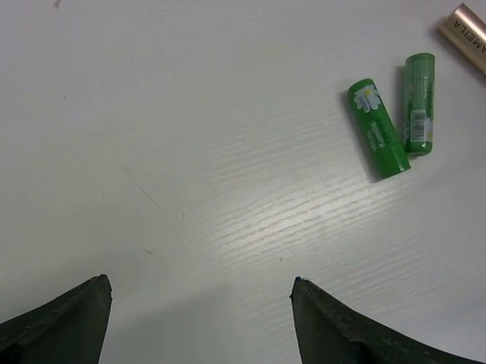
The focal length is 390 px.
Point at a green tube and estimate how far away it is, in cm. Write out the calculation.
Position in the image: (386, 151)
Opposite edges: (357, 81), (396, 173)
Span in pixels = √((396 - 357)² + (173 - 81)²) = 100 px
Real span ≈ 6.7 cm
Distance from the camera = focal length × real span / span in pixels = 390 × 6.7 / 100 = 26.1 cm
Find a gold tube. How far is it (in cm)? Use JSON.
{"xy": [464, 29], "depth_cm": 26.9}
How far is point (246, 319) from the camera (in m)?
0.26
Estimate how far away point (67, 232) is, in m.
0.25
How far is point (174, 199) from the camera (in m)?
0.26
